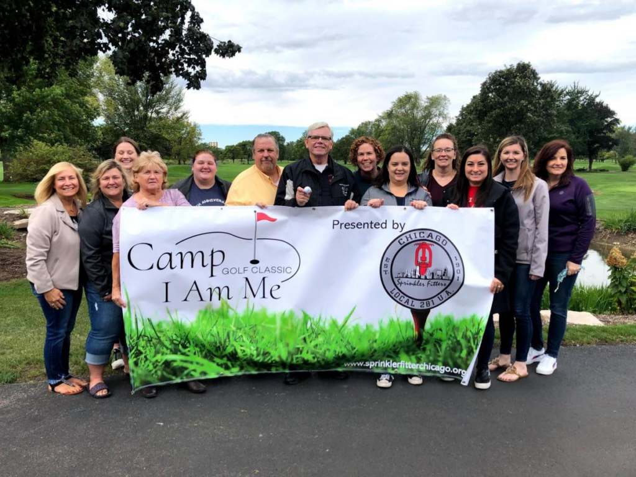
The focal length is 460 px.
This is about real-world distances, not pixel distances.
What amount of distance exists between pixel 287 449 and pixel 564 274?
2869 mm

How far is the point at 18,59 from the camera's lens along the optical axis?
8.04 metres

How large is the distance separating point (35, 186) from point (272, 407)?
30.3 m

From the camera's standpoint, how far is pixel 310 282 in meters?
4.00

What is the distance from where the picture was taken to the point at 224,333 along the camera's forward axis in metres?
3.88

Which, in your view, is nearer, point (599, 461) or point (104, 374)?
point (599, 461)

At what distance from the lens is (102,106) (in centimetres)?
5575

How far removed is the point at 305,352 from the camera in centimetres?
396

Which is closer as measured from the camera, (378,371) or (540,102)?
(378,371)

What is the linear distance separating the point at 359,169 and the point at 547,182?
183cm

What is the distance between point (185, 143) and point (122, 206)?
217 feet

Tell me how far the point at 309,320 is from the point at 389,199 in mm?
1283

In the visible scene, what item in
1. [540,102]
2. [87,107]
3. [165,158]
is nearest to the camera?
[87,107]

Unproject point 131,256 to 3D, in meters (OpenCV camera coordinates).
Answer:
(-1.50, 0.15, 3.72)

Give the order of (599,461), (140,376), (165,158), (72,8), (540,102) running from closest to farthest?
(599,461) < (140,376) < (72,8) < (540,102) < (165,158)

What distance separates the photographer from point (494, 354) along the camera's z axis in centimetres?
470

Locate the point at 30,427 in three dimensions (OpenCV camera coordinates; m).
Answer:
(-2.04, 1.34, 3.28)

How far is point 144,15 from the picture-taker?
24.4 feet

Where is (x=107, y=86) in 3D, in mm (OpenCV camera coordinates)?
(-24995, -18128, 54906)

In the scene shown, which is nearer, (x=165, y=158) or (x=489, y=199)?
(x=489, y=199)

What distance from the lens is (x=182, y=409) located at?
354 centimetres

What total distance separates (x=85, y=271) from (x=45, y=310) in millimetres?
421

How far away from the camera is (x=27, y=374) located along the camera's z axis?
4102mm
